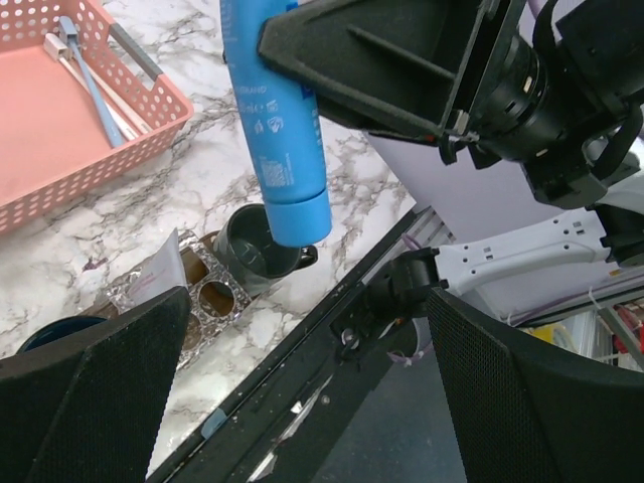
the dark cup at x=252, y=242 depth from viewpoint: 50.6 cm
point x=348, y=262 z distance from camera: 65.4 cm
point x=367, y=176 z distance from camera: 78.3 cm
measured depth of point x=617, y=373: 6.9 cm
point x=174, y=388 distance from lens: 42.4 cm
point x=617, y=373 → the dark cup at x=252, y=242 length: 46.1 cm
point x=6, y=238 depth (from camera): 39.2 cm
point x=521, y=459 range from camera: 7.9 cm
